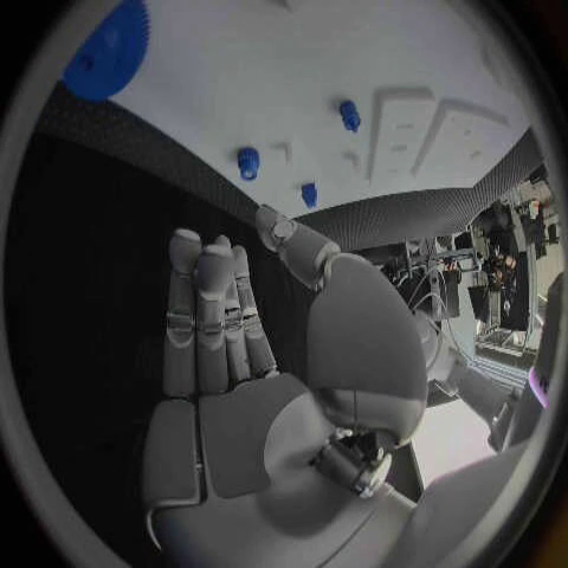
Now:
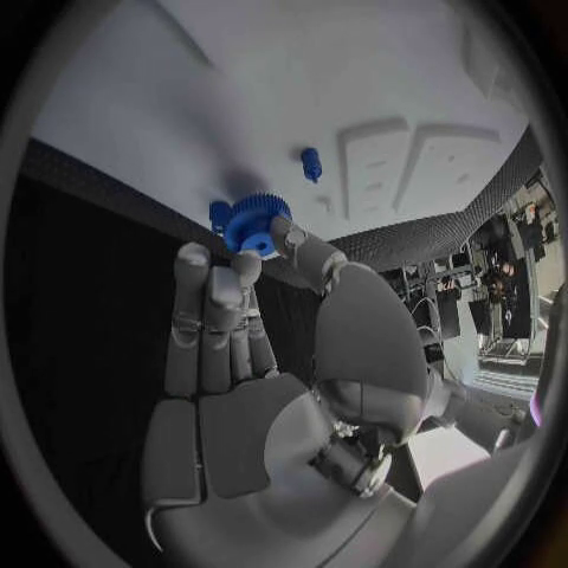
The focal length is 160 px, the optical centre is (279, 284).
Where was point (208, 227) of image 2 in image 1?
[233, 177]
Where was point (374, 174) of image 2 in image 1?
[401, 136]
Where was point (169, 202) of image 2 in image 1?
[194, 147]
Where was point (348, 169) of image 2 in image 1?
[380, 127]
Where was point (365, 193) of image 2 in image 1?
[389, 154]
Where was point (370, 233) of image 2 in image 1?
[386, 199]
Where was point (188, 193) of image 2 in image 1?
[218, 136]
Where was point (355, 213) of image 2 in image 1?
[378, 174]
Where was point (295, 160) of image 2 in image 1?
[333, 111]
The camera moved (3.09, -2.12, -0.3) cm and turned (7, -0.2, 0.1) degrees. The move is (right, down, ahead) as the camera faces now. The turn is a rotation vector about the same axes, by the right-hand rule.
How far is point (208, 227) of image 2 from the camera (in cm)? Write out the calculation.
Match in image 1: (233, 177)
Lens distortion: too large to triangulate
Estimated depth: about 18.1 cm
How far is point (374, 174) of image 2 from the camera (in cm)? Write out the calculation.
Match in image 1: (401, 136)
Lens distortion: too large to triangulate
Estimated depth: about 11.5 cm
